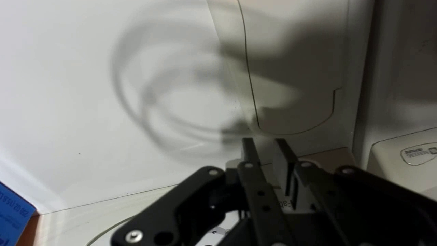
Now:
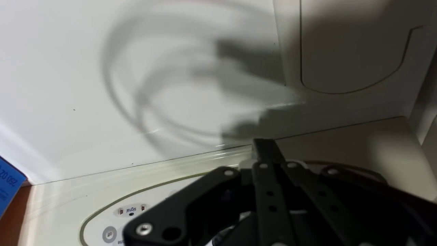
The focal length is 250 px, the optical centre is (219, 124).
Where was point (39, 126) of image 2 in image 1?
[50, 167]
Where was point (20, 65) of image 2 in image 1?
[38, 123]
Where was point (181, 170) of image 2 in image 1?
hidden
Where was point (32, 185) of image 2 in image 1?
[40, 214]
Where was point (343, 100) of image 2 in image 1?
[295, 137]
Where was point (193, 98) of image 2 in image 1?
[175, 141]
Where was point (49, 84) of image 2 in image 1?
[60, 135]
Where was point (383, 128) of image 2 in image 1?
[330, 157]
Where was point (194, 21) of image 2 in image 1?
[173, 89]
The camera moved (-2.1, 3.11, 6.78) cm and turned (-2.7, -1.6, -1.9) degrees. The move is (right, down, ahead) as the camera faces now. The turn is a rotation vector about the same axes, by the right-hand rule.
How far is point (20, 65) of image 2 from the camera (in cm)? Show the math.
Same point in image 1: (38, 123)
Lens distortion: small
With the camera's turn undone = (38, 123) rotated by (2.7, 1.6, 1.9) degrees = (48, 106)
Parallax in y = 106 − 65 = 41 px
Pixels from centre = 106 − 124 = -18 px
Depth = (focal length × move down − pixels from centre × move ahead) / parallax = (250 × 3.11 − (-18) × 6.78) / 41 = (777.5 − (-122.04)) / 41 = 899.54 / 41 = 21.9 cm
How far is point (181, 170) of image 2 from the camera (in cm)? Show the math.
Same point in image 1: hidden, so can't triangulate
Depth by eye ≈ 31.2 cm
